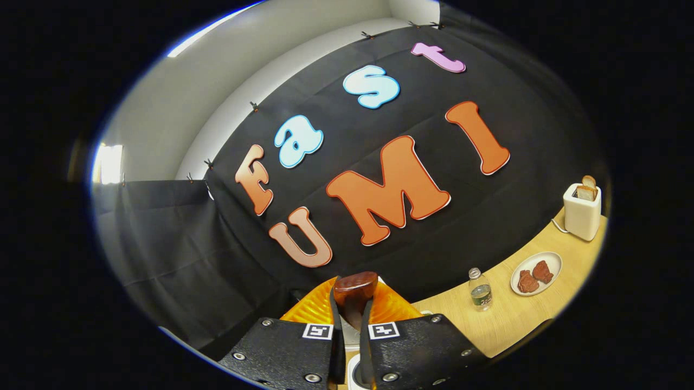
What's the spatial distance between the spot at (258, 283) and the spot at (483, 162)?
(A) 1211 mm (B) 669 mm (C) 370 mm (D) 204 mm
(A)

What's the spatial distance between the spot at (207, 245) and the spot at (476, 292)?
(A) 608 mm (B) 1144 mm
(B)

What's the spatial distance between the spot at (424, 229) and the spot at (404, 159)?
(A) 571 mm (B) 1123 mm (C) 2210 mm (D) 290 mm
(D)

The spot at (404, 159) or the spot at (476, 292), farther from camera?
(A) the spot at (404, 159) (B) the spot at (476, 292)
(A)

